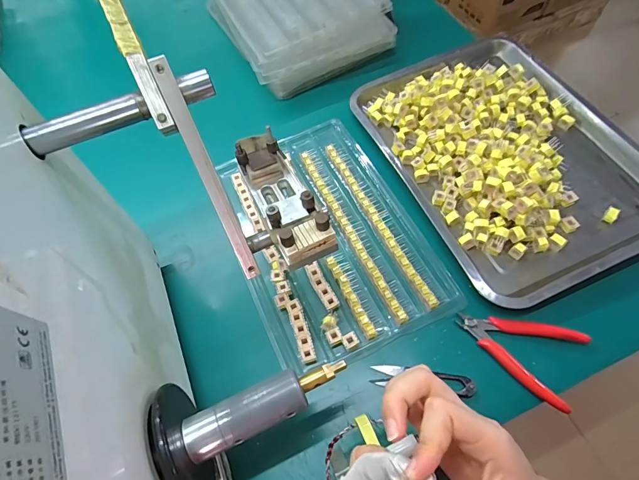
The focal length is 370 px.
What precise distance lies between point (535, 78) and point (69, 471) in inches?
24.91

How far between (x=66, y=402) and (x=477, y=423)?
0.218 meters

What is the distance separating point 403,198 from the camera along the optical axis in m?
0.477

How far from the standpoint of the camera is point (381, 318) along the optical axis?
414 millimetres

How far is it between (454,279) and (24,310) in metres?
0.383

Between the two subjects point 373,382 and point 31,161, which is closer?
point 31,161

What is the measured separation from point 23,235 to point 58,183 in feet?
0.273

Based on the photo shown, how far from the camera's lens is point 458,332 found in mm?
397

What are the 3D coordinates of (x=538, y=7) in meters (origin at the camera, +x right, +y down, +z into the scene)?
(0.840, -0.893, 1.437)

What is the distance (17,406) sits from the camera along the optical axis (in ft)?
0.489

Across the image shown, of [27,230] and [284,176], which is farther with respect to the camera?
[284,176]

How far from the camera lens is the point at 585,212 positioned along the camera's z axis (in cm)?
44.9

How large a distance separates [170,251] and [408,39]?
1.966ft

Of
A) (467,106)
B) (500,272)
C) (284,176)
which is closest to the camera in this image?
(284,176)

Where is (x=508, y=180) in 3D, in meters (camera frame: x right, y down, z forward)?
(0.212, -0.067, 0.421)

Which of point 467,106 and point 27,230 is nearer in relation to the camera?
point 27,230

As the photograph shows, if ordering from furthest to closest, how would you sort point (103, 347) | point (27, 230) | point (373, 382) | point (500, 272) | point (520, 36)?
point (520, 36) > point (500, 272) > point (373, 382) > point (103, 347) > point (27, 230)

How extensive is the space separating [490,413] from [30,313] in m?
0.387

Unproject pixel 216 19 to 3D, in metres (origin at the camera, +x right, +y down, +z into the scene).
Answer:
(-0.193, -0.414, 0.703)

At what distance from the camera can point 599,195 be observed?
46.5 cm

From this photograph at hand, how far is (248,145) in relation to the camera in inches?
13.14

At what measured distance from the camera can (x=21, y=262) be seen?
0.188 meters

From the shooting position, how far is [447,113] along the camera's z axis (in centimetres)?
49.3
